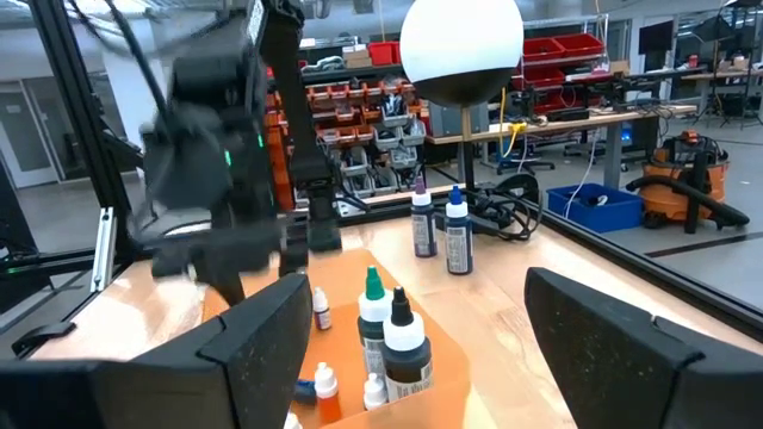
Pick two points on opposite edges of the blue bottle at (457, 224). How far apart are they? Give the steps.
Actual size: about 11.7 cm
Opposite edges: (456, 186), (460, 274)
Size in the image = sqrt((460 - 456)^2 + (274 - 186)^2) = 88 px
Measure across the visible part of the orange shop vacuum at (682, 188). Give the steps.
Actual size: about 59.5 cm
Opposite edges: (666, 140), (696, 228)
Size in the image = sqrt((696 - 666)^2 + (228 - 140)^2) = 93 px
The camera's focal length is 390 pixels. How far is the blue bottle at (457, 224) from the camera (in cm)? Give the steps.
Depth = focal length * actual size / size in the image = 390 * 11.7 / 88 = 51.9 cm
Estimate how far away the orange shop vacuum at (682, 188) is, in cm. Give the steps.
Depth = focal length * actual size / size in the image = 390 * 59.5 / 93 = 249.5 cm
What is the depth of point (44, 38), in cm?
56.0
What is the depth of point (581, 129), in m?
2.312
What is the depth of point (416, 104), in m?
2.318
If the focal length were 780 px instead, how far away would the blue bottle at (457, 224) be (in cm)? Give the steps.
Depth = focal length * actual size / size in the image = 780 * 11.7 / 88 = 103.7 cm
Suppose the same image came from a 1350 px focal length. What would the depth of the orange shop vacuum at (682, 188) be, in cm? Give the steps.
Depth = focal length * actual size / size in the image = 1350 * 59.5 / 93 = 863.7 cm
